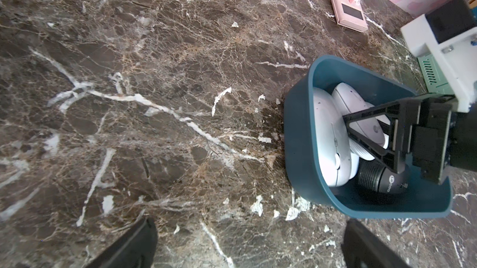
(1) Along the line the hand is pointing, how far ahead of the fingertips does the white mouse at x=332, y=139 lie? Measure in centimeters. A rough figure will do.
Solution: 12 centimeters along the approach axis.
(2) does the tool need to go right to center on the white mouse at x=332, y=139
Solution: Yes
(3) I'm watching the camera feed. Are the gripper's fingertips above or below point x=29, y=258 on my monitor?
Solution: In the image, the gripper's fingertips are above point x=29, y=258.
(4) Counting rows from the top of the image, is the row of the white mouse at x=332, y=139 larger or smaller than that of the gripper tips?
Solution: The row number is smaller for the white mouse at x=332, y=139.
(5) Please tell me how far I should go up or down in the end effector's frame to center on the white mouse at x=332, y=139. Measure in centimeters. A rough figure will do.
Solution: The gripper should go 3 centimeters down.
